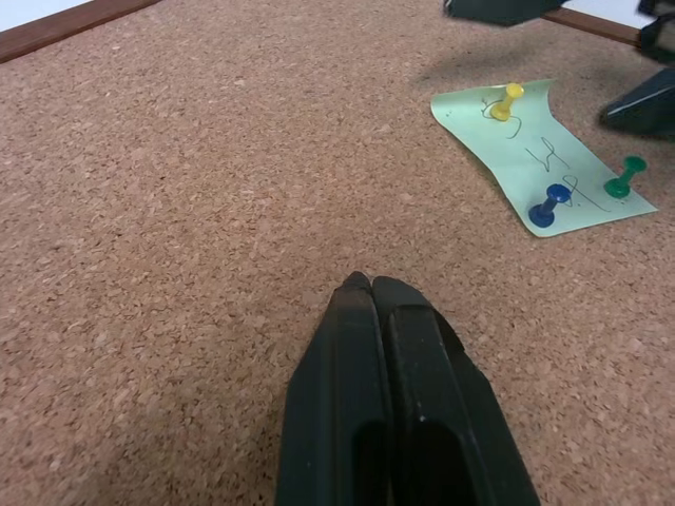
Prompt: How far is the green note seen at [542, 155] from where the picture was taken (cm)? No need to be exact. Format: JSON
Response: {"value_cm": 15}

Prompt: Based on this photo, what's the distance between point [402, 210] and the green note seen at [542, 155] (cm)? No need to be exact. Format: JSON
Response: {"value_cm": 6}

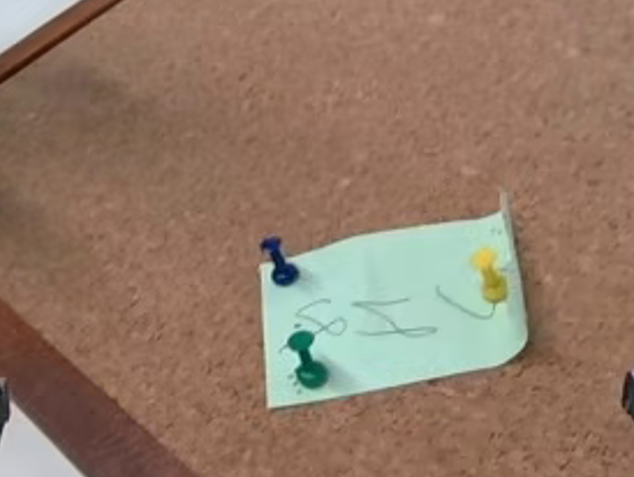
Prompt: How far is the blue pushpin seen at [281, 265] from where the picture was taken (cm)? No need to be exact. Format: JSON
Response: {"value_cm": 25}

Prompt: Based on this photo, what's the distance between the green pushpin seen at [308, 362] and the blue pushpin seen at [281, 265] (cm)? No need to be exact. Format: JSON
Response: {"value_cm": 3}

